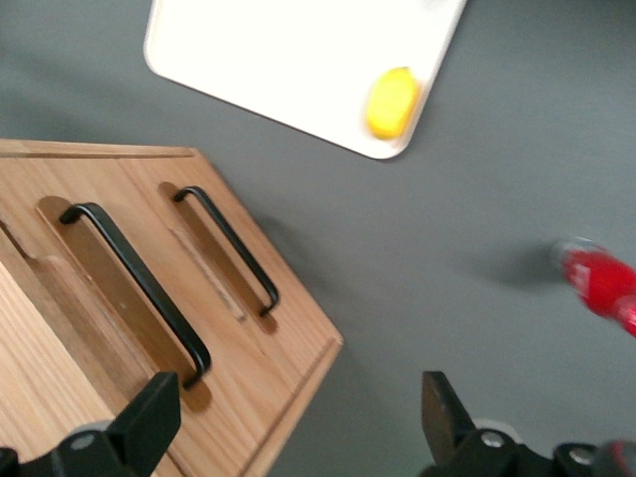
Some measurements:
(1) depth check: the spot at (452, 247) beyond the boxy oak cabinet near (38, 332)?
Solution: yes
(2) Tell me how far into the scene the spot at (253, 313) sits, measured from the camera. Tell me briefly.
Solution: 45.1 centimetres from the camera.
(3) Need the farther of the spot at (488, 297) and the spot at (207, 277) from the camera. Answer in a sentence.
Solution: It would be the spot at (488, 297).
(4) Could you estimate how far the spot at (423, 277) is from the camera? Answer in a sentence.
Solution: It's about 52.9 centimetres away.
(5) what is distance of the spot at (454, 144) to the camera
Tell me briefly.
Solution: Estimated at 48.4 centimetres.
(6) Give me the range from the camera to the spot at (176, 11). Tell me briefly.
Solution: 54.8 centimetres from the camera.
